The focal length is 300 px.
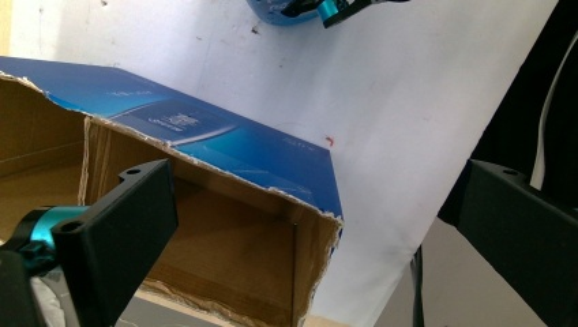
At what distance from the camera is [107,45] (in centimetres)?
30.6

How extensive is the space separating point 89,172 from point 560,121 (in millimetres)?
495

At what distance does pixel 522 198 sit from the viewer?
0.074 metres

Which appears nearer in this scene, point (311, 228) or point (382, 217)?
point (311, 228)

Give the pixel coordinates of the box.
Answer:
(300, 205)

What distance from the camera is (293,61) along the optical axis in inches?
11.72

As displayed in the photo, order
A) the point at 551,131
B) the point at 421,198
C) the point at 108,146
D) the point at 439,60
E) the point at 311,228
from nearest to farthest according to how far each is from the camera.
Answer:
the point at 108,146 → the point at 311,228 → the point at 439,60 → the point at 421,198 → the point at 551,131

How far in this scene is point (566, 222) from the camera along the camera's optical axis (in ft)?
0.205

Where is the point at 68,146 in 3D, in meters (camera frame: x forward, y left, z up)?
(0.293, 0.219, 0.016)

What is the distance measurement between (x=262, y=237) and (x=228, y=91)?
0.506 feet

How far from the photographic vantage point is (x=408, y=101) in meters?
0.300

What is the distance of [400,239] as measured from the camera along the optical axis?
0.341 m

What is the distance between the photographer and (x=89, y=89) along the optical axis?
7.77 inches

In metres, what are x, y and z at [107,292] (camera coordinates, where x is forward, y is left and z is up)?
(0.063, 0.039, -0.028)

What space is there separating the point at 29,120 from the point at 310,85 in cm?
24.6

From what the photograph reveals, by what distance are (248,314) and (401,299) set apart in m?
0.963

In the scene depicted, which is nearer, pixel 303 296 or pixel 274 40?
pixel 303 296

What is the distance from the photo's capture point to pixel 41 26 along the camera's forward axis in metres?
0.306
